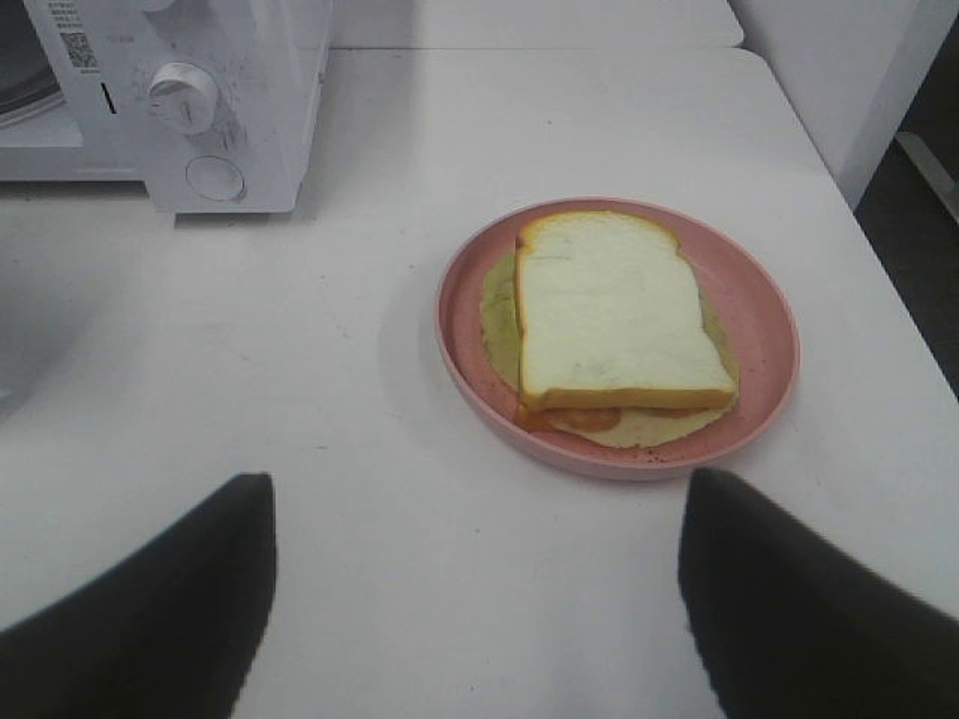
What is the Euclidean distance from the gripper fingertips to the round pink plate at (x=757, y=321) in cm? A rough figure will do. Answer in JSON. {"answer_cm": 38}
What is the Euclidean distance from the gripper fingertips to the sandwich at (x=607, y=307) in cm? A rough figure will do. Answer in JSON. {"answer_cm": 30}
